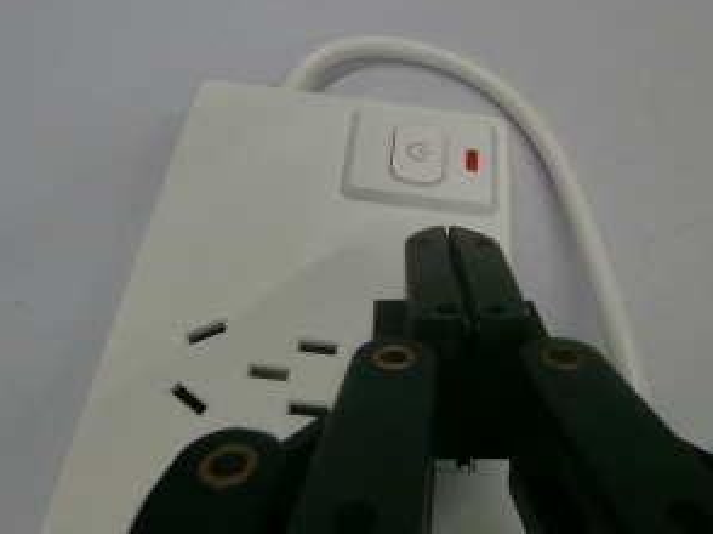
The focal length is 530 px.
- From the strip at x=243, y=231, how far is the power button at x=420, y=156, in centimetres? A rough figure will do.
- 5 centimetres
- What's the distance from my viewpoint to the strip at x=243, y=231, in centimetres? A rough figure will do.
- 12 centimetres
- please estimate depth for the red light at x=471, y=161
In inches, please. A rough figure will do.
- 5 inches
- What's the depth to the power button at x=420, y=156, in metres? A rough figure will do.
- 0.13 metres
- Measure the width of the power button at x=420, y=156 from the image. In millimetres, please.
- 14 millimetres
